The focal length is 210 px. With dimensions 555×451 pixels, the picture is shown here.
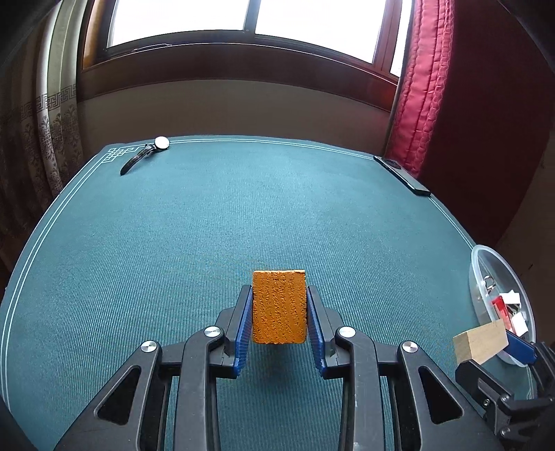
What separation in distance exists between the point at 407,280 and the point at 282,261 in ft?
0.46

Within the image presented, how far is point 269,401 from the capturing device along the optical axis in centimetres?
10.7

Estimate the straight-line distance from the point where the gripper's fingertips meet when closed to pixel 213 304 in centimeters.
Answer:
5.7

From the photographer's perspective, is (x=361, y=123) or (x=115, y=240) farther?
(x=361, y=123)

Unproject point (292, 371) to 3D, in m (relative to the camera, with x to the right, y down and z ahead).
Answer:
(0.010, 0.093, 0.125)

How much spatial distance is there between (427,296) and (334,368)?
7.72 inches

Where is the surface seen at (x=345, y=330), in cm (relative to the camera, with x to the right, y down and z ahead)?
(2.7, 3.8, 7.7)

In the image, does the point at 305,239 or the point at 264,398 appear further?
the point at 305,239

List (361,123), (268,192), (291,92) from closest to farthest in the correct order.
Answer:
(268,192), (291,92), (361,123)

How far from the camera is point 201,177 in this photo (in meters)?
0.28

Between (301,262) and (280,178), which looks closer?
(301,262)

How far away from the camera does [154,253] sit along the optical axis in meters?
0.17

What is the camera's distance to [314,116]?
565 mm

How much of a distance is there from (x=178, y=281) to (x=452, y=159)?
699 mm

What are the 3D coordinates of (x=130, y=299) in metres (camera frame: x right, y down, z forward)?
(-0.120, 0.052, 0.138)

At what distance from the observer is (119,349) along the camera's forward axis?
0.11 meters

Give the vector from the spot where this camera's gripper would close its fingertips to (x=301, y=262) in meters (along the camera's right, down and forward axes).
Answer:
(0.022, -0.010, 0.067)

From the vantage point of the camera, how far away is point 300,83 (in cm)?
49.6

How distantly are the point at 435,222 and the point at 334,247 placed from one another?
0.26 m

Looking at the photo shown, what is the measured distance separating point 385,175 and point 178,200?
0.41 meters

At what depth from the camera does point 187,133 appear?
52.8cm

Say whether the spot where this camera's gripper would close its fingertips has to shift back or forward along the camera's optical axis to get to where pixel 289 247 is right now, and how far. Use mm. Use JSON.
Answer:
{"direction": "forward", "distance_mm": 78}

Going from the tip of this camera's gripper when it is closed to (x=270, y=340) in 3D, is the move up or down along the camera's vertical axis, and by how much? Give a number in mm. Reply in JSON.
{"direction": "down", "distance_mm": 21}

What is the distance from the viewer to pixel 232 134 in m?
0.56

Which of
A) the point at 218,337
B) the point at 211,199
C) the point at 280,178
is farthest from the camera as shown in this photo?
the point at 280,178

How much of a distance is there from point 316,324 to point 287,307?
0.03 meters

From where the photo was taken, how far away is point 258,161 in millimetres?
335
